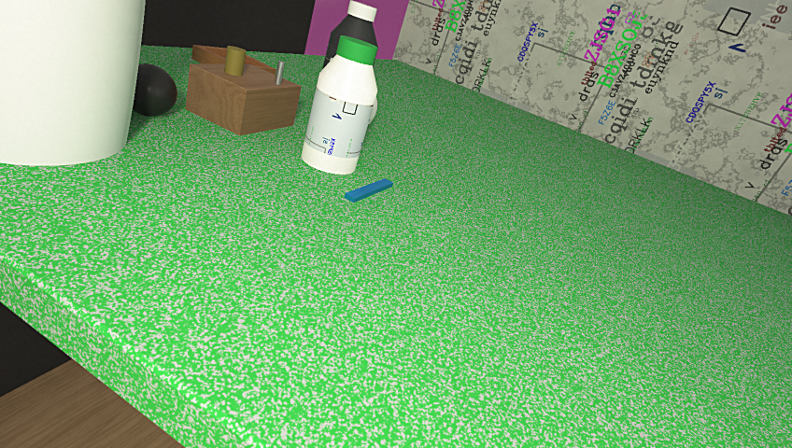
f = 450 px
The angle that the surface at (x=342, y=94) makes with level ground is 90 deg.
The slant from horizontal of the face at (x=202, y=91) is 90 deg.
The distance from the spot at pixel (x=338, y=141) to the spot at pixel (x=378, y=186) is 0.048m.
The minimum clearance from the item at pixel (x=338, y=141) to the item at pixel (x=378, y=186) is 0.025m.
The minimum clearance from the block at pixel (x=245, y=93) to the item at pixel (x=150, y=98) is 0.021m.
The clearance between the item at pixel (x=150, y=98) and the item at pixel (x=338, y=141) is 0.104m.
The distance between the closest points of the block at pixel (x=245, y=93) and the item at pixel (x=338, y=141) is 0.047m.
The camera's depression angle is 26 deg.
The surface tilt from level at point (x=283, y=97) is 90 deg.
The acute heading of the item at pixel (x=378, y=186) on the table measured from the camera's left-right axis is 61 deg.
